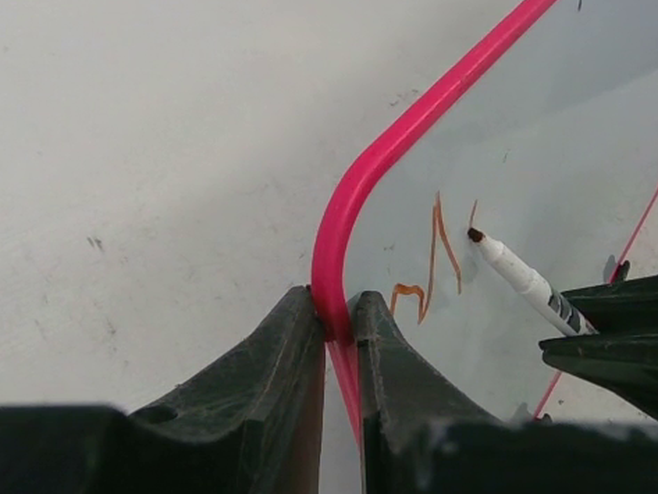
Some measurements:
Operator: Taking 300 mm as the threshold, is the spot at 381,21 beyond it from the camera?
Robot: Yes
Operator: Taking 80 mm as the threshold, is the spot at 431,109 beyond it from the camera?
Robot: Yes
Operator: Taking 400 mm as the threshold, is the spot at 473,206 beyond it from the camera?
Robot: No
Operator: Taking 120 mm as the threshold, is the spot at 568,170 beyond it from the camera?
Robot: Yes
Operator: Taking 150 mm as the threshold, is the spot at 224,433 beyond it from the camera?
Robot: No
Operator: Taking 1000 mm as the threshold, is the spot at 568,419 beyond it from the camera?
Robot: No
